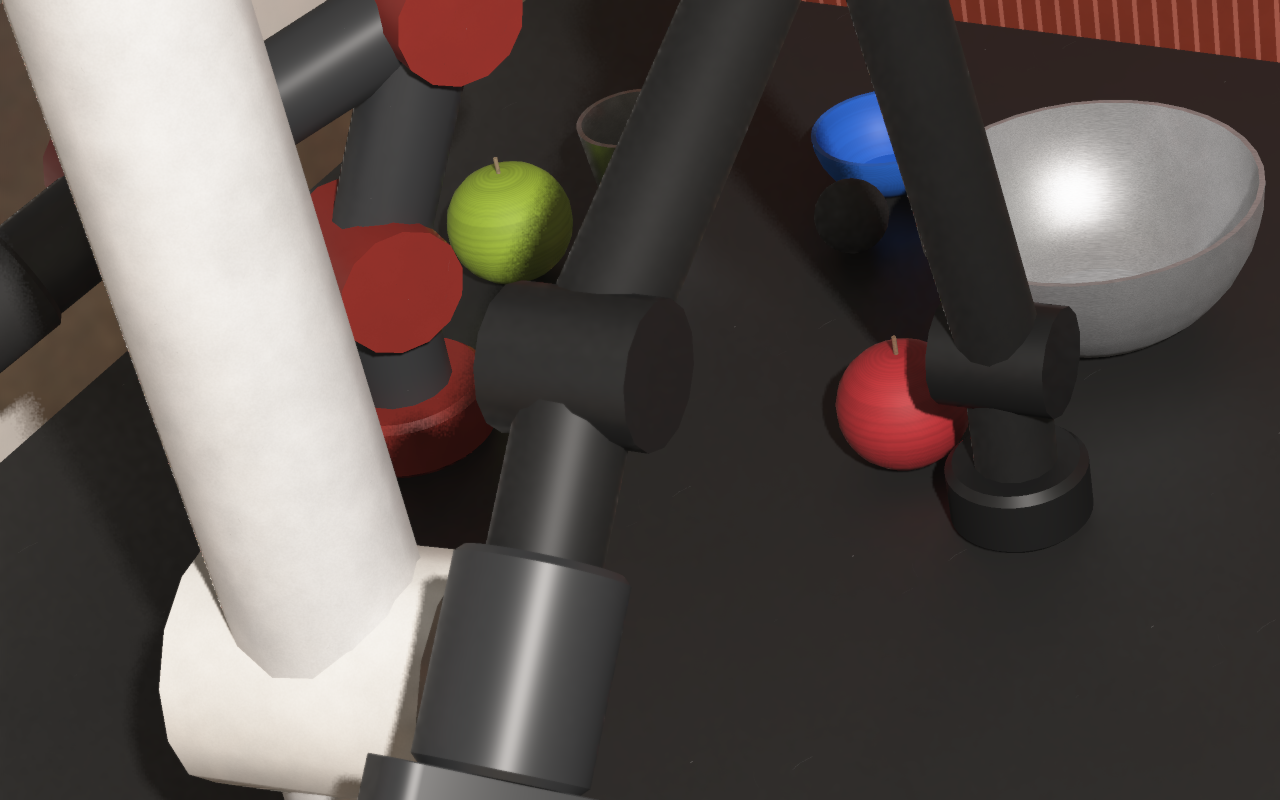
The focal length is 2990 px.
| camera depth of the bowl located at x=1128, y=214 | 166 cm |
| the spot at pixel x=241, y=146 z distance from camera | 102 cm |
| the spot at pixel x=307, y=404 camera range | 108 cm |
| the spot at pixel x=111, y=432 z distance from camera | 169 cm |
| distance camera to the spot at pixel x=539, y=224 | 171 cm |
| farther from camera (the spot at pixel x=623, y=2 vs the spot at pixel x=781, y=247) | The spot at pixel x=623, y=2 |
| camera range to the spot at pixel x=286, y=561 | 111 cm |
